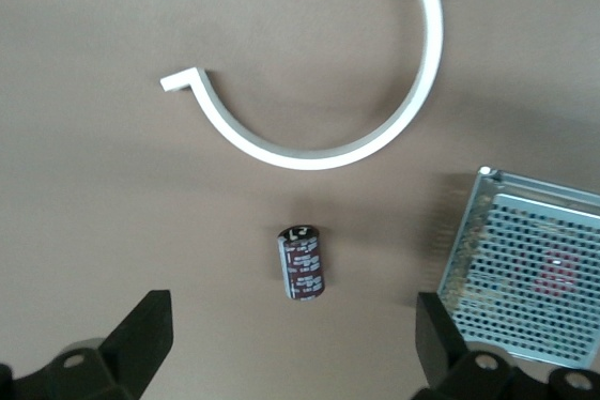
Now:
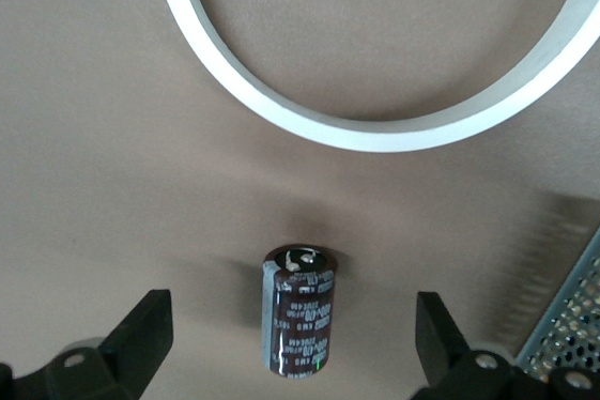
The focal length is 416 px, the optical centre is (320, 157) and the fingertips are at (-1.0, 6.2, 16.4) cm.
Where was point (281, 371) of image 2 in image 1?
[295, 297]
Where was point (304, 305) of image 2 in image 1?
[302, 257]
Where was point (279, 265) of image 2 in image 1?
[286, 238]
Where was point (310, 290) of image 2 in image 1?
[304, 248]
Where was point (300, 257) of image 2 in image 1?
[297, 232]
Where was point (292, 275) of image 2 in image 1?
[293, 242]
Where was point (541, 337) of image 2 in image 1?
[452, 261]
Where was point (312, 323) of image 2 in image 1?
[309, 267]
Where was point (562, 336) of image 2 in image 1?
[461, 258]
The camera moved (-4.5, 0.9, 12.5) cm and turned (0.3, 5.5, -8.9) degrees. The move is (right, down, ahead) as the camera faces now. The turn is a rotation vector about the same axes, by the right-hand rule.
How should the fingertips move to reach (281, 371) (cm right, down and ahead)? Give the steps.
In image 1: (295, 297)
Lens distortion: small
Corrected for the turn = (295, 297) rotated by (-0.3, -5.5, 8.9) degrees = (233, 292)
Parallax in y = 292 − 371 = -79 px
Pixels from centre = 292 − 157 = 135 px
Depth = (focal length × move down − pixels from centre × move ahead) / parallax = (416 × 0.9 − 135 × 12.5) / (-79) = (374.4 − 1687.5) / (-79) = -1313.1 / (-79) = 16.6 cm
Right of the camera = (x − centre x) × depth / focal length = (281 − 320) × 16.6 / 416 = -1.6 cm
Down from the camera = (y − centre y) × depth / focal length = (371 − 157) × 16.6 / 416 = 8.5 cm
From the fingertips = (right, down, depth) − fingertips = (-1.6, 8.5, 16.6) − (-1.0, 6.2, 16.4) = (-0.6, 2.3, 0.2) cm
Between the fingers? no
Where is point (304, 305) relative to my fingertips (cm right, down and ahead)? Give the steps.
In image 1: (302, 257)
Lens distortion: small
Corrected for the turn = (302, 257) rotated by (-0.3, -5.5, 8.9) degrees = (246, 253)
Parallax in x = 246 − 304 = -58 px
Pixels from centre = 246 − 320 = -74 px
Depth = (focal length × move right − pixels from centre × move ahead) / parallax = (416 × (-4.5) − (-74) × 12.5) / (-58) = (-1872 − (-925)) / (-58) = -947 / (-58) = 16.3 cm
Right of the camera = (x − centre x) × depth / focal length = (304 − 320) × 16.3 / 416 = -0.6 cm
Down from the camera = (y − centre y) × depth / focal length = (305 − 157) × 16.3 / 416 = 5.8 cm
From the fingertips = (right, down, depth) − fingertips = (-0.6, 5.8, 16.3) − (-1.0, 6.2, 16.4) = (0.4, -0.4, -0.1) cm
Between the fingers? yes
